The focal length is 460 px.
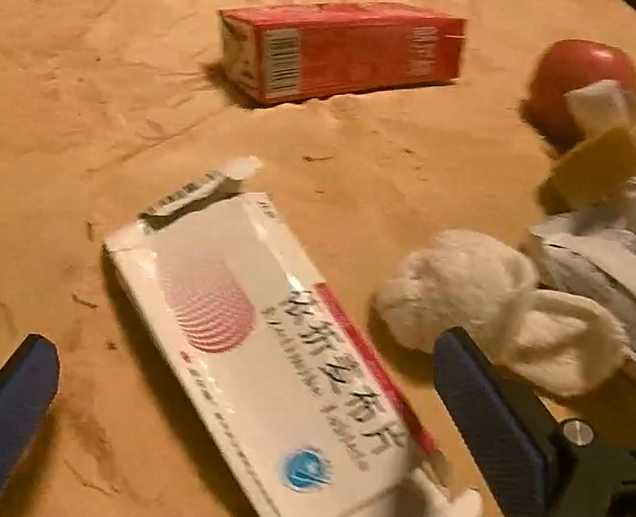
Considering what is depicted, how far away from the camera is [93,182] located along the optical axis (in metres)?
0.15

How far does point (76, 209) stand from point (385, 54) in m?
0.16

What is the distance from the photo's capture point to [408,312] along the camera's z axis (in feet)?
0.46

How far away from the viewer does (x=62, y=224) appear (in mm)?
135

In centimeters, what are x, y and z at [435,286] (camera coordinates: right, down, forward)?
(3.6, 0.9, 13.7)

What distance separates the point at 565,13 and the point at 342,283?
54.6cm

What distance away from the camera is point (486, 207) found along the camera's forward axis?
0.19 meters

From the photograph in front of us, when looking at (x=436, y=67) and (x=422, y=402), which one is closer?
(x=422, y=402)

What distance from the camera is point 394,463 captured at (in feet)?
0.35

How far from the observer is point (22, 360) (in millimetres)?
83

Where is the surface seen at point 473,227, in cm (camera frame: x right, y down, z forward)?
(6.5, -1.2, 18.2)

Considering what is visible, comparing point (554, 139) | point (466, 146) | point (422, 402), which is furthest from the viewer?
point (554, 139)

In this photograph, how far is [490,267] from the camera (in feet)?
0.44

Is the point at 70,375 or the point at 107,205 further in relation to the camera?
the point at 107,205

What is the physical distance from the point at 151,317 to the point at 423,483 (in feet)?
0.28

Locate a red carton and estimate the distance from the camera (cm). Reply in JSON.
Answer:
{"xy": [340, 52], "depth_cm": 20.0}

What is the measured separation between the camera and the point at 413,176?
0.19m

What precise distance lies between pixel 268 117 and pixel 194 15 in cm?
10.9
